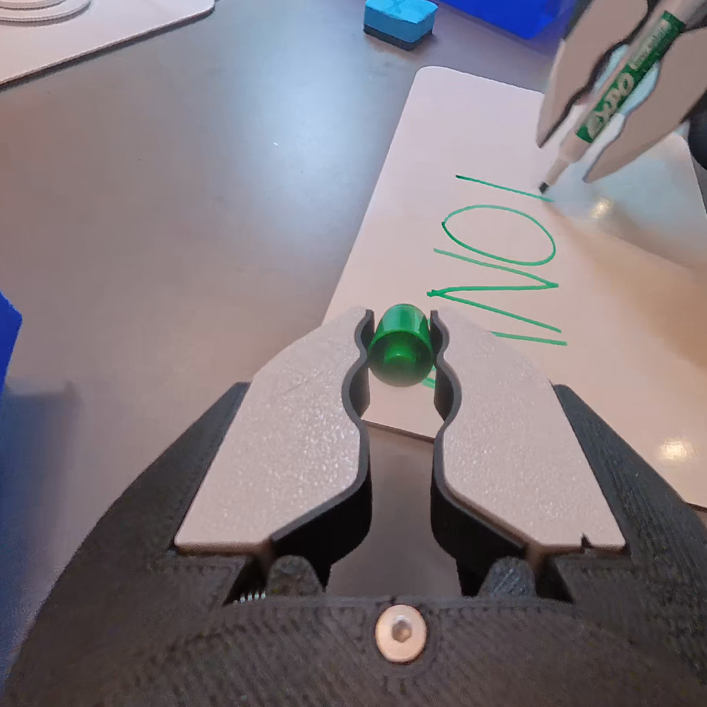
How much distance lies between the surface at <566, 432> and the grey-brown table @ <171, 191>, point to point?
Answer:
24.8 cm
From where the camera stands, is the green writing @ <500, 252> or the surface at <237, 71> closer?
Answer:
Looks like the green writing @ <500, 252>.
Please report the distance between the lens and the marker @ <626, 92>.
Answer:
21.0 cm from the camera.
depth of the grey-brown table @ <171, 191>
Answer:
25.2 cm.
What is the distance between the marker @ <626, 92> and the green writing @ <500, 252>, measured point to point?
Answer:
Straight line: 10.6 cm.
